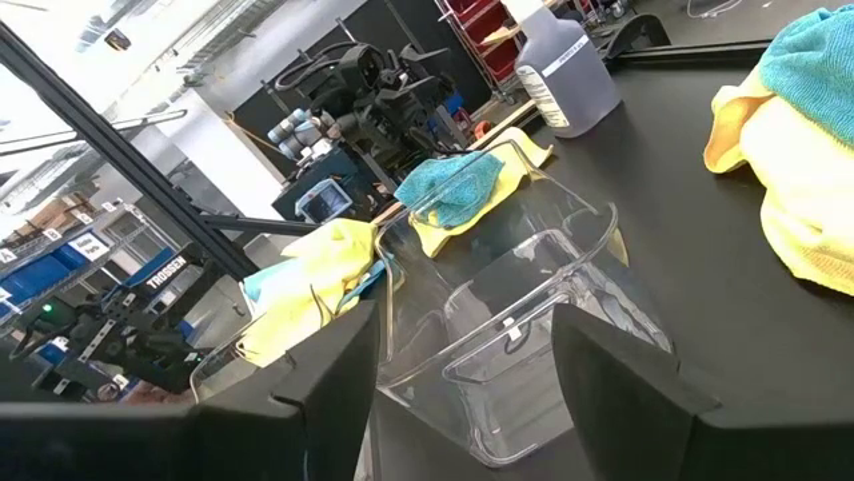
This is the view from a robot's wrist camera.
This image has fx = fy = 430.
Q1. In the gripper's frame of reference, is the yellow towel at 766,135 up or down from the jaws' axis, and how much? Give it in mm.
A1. Up: 22 millimetres.

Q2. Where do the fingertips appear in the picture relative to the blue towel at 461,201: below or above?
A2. Below.

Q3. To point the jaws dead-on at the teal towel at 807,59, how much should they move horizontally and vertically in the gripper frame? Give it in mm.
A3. Right: 249 millimetres / up: 71 millimetres.

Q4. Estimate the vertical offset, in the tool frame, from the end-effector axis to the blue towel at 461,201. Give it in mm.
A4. Down: 39 millimetres.

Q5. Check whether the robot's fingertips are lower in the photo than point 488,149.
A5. Yes.

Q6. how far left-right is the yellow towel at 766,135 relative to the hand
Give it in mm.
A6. Right: 226 millimetres.

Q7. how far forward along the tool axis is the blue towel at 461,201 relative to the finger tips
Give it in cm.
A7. About 25.8 centimetres.

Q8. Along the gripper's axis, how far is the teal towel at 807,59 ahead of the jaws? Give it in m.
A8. About 0.223 metres.

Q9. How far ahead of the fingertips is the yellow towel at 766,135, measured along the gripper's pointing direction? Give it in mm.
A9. About 211 millimetres.

